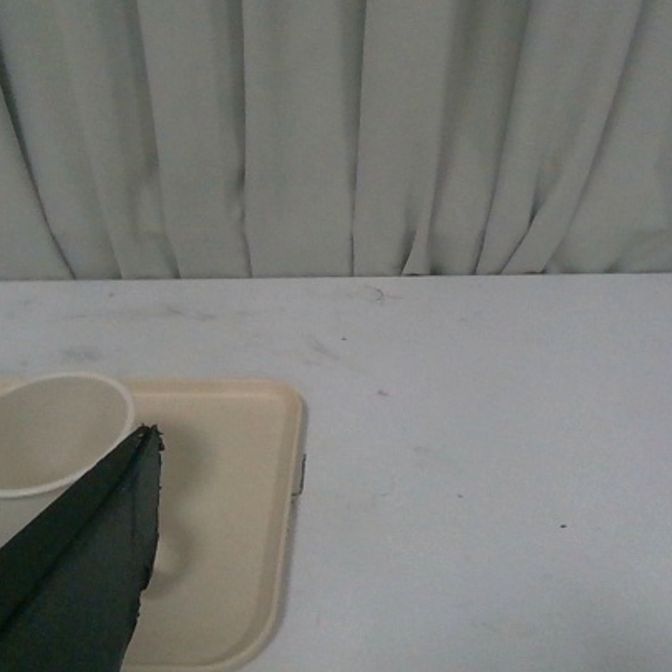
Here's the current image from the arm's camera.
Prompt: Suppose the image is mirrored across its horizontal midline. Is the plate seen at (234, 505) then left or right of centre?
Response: left

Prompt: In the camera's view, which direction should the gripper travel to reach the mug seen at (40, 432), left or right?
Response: left

